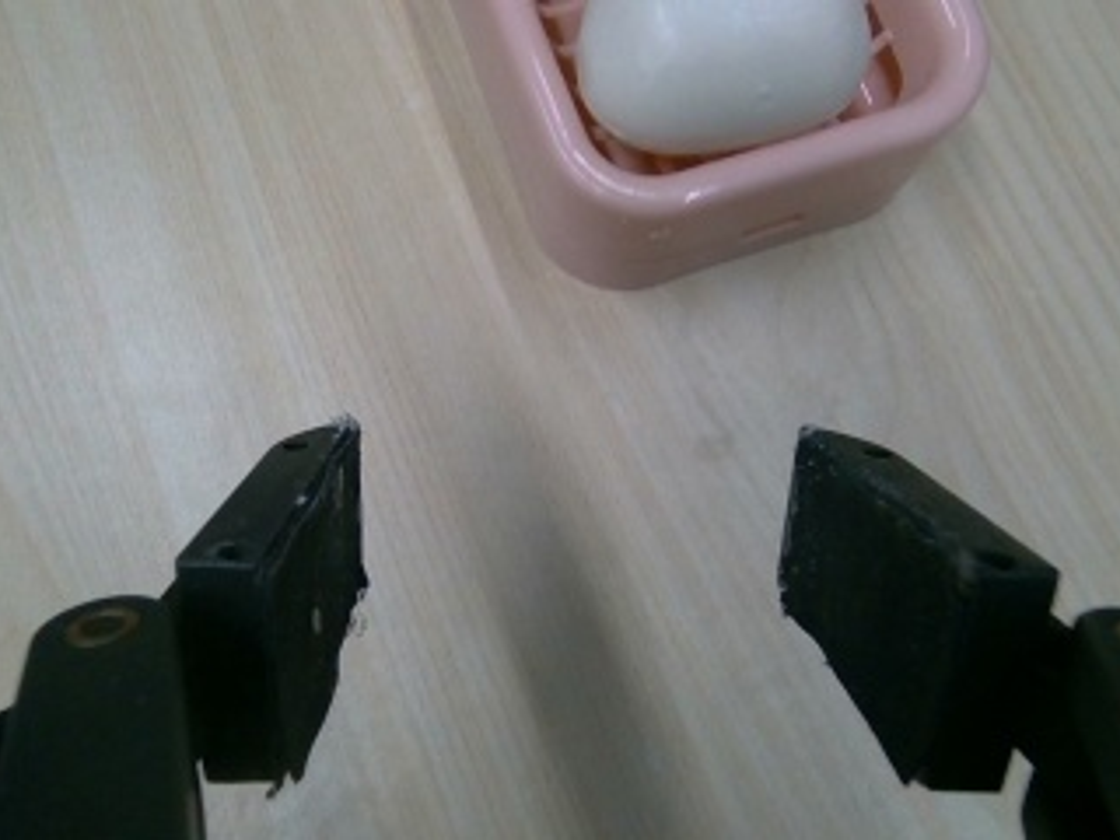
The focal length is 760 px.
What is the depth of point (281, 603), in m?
0.071
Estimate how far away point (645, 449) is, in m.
0.156
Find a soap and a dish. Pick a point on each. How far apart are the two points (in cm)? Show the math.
Soap: at (729, 64), depth ~ 12.4 cm
Dish: at (740, 197), depth ~ 13.5 cm
Gap across the image ~ 1.9 cm
Depth gap = 13.5 - 12.4 = 1.1 cm
Straight-line distance = sqrt(gap across the image**2 + depth gap**2) = sqrt(1.9**2 + 1.1**2) = 2.2 cm
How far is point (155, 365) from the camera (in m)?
0.160
